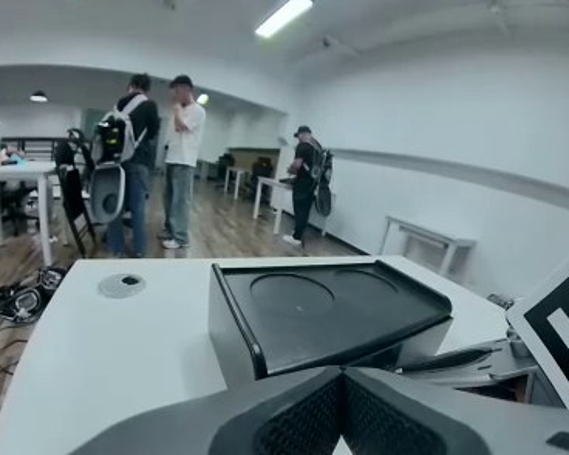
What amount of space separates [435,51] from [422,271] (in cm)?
304.3

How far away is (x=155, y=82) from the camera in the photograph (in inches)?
144.39

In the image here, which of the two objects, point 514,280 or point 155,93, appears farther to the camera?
point 155,93

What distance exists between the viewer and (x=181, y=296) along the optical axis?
0.31 m

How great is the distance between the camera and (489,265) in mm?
1648

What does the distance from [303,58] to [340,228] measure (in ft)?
10.58

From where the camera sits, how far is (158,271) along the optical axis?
363mm

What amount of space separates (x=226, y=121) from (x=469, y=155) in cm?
504.3

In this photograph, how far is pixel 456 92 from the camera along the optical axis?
192.5cm

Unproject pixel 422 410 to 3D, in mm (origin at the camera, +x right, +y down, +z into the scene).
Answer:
(40, 56, 50)

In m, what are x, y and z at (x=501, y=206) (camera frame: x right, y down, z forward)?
(1.951, -0.252, 1.579)

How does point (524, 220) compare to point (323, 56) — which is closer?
point (524, 220)

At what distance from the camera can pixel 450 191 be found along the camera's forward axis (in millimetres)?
2036

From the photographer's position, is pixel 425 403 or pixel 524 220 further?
pixel 524 220

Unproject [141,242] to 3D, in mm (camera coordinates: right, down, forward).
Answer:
(-1303, 109, 2058)

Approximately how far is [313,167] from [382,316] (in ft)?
8.83

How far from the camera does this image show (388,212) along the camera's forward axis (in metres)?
2.72

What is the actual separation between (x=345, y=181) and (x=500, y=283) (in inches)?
96.91

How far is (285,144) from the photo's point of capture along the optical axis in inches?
188.88

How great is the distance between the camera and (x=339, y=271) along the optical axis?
291 mm

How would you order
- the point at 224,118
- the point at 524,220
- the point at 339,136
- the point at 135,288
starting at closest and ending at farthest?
the point at 135,288 → the point at 524,220 → the point at 339,136 → the point at 224,118

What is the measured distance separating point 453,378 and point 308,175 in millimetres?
2779

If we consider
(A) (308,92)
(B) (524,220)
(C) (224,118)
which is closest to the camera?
(B) (524,220)
